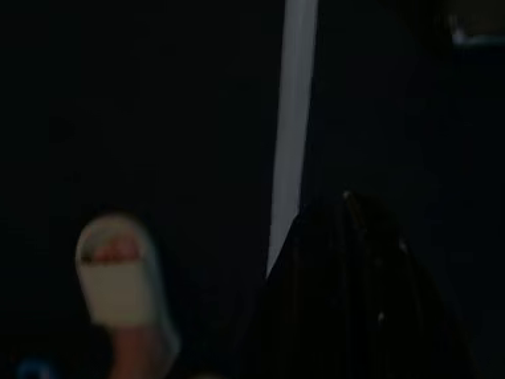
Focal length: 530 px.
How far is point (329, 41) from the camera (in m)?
0.54
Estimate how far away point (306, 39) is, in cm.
53.9
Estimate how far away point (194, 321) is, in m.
0.71
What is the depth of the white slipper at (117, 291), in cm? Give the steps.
True size: about 9.5 cm
Endpoints: (86, 300), (161, 280)
Size in the image = sqrt((161 - 86)^2 + (300 - 280)^2) = 78 px
Distance = focal length * true size / size in the image = 530 * 9.5 / 78 = 64.6 cm
